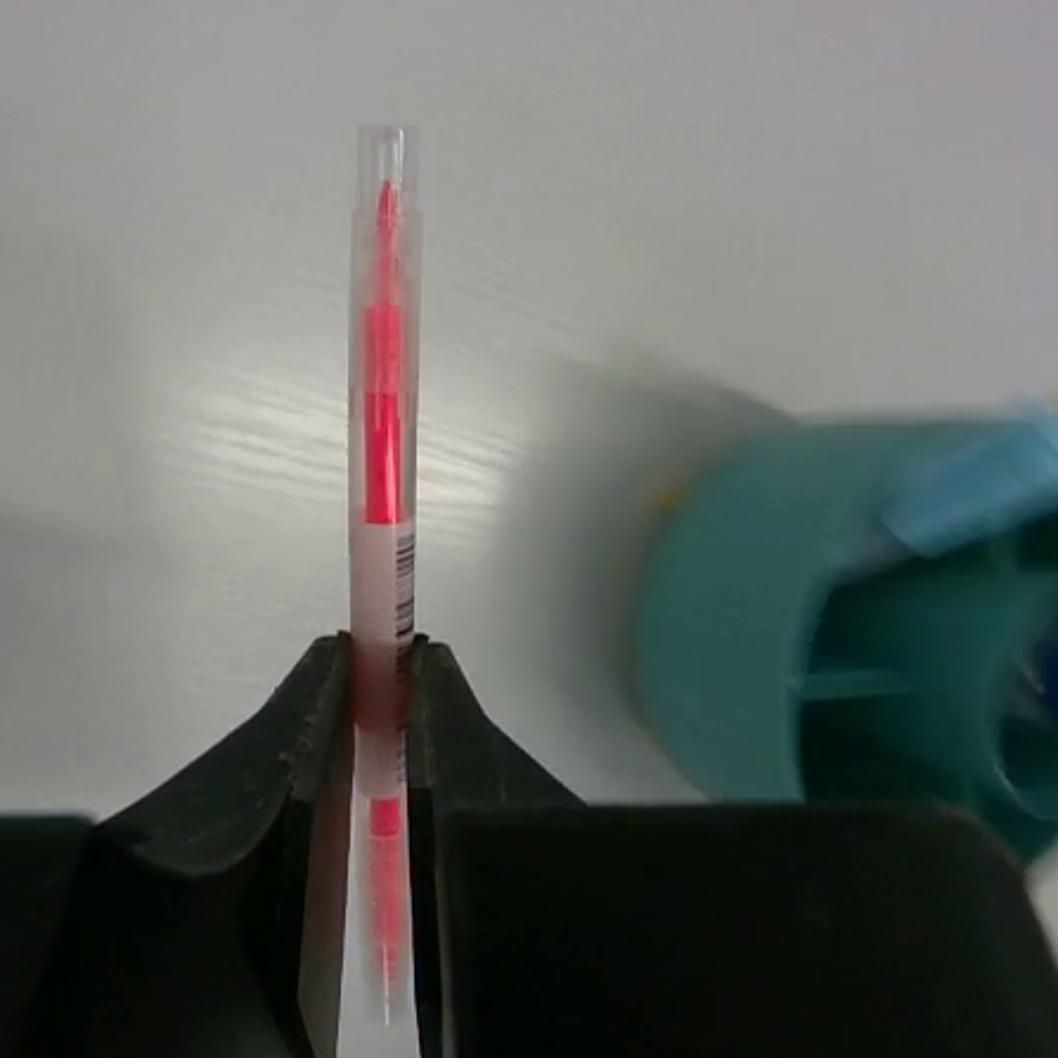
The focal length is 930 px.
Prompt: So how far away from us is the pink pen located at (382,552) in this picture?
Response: 13.6 centimetres

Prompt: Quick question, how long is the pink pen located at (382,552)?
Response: 27.7 centimetres

